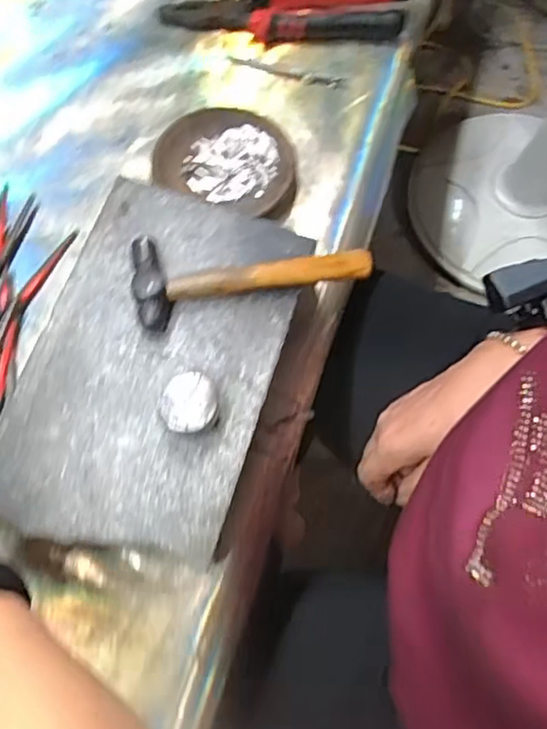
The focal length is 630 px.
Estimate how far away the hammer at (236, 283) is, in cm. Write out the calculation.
Opposite edges: (132, 274), (371, 274)
Real span across the view ≈ 15.5 cm
Span in pixels = 371 - 132 = 239 px
Distance from the camera = focal length * real span / span in pixels = 630 * 15.5 / 239 = 40.9 cm
